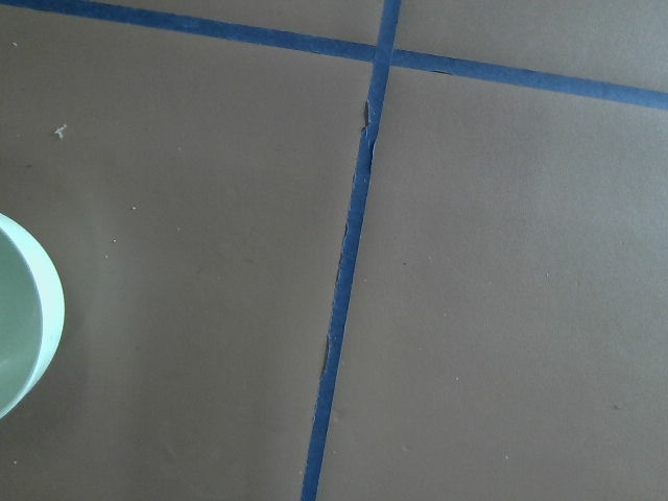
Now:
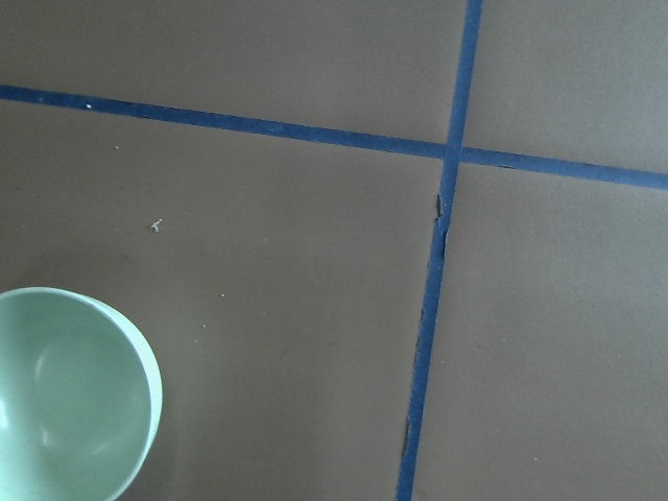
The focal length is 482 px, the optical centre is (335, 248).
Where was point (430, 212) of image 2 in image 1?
[357, 120]
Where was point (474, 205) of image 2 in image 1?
[404, 113]
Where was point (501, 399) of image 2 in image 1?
[426, 318]
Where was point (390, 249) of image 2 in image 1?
[314, 161]
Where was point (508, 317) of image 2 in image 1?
[436, 234]
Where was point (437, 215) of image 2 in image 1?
[365, 124]
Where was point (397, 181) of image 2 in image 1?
[322, 85]
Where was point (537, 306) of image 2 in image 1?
[466, 223]
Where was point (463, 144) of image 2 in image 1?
[395, 46]
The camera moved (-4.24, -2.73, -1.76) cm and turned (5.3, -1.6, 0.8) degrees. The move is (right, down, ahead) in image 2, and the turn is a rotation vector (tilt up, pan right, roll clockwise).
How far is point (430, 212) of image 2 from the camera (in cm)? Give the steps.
In image 1: (357, 120)
Lens distortion: small
Without the rotation = (357, 120) rotated by (-5.3, 1.6, -0.8) degrees = (368, 166)
Parallax in x = 368 - 430 = -62 px
Pixels from centre = 368 - 335 = 33 px
Depth = (focal length * move right - pixels from centre * move ahead) / parallax = (482 * (-4.24) - 33 * (-1.76)) / (-62) = (-2043.68 - (-58.08)) / (-62) = -1985.6 / (-62) = 32.0 cm
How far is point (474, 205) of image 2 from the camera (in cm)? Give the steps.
In image 1: (404, 113)
Lens distortion: small
Without the rotation = (404, 113) rotated by (-5.3, 1.6, -0.8) degrees = (415, 159)
Parallax in x = 415 - 474 = -59 px
Pixels from centre = 415 - 335 = 80 px
Depth = (focal length * move right - pixels from centre * move ahead) / parallax = (482 * (-4.24) - 80 * (-1.76)) / (-59) = (-2043.68 - (-140.8)) / (-59) = -1902.88 / (-59) = 32.3 cm
